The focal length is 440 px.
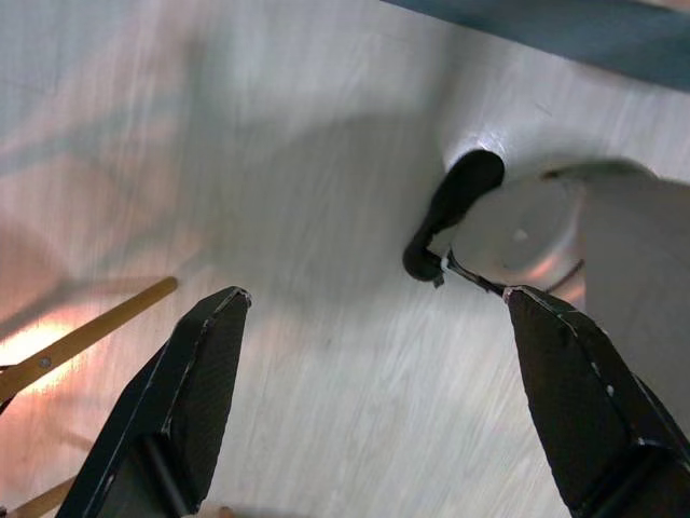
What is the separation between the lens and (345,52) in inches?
21.11

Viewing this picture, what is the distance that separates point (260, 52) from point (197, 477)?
1.831 feet

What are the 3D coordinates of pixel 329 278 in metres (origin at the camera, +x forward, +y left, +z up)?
(0.623, 0.028, -0.030)

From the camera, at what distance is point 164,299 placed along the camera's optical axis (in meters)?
0.641

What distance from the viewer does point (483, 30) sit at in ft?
1.700

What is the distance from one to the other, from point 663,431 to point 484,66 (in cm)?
54.8

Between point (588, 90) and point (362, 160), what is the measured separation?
28.9cm

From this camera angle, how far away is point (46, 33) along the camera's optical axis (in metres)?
0.565

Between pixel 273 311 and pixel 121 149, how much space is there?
0.301m

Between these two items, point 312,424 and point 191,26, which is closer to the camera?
point 191,26

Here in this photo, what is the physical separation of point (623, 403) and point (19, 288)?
79.3 cm

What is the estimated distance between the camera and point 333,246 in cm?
60.9

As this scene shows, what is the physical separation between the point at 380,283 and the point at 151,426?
0.562 m

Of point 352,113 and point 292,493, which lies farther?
point 292,493

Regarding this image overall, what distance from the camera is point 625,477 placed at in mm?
69

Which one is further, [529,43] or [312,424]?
[312,424]

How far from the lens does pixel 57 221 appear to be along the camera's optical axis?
0.621 m

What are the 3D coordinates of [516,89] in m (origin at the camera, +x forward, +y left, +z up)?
(0.540, -0.207, 0.208)

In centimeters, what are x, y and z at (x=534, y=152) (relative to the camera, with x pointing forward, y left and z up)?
(56.2, -23.7, 13.5)

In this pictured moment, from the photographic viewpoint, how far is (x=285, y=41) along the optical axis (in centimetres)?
53.8

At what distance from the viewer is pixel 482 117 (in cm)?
55.1
